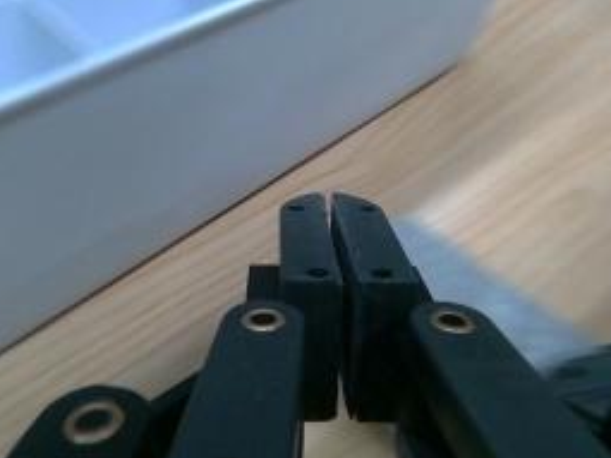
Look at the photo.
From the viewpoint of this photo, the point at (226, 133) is 0.14m away.
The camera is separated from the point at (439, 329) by 0.07m.
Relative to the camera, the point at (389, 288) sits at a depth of 0.08m.
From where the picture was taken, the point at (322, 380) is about 0.08m away.
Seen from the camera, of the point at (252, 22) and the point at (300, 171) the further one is the point at (300, 171).
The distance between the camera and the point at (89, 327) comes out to 0.15m.
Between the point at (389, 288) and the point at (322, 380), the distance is 0.02m.
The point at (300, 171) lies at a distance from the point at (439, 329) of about 0.13m.
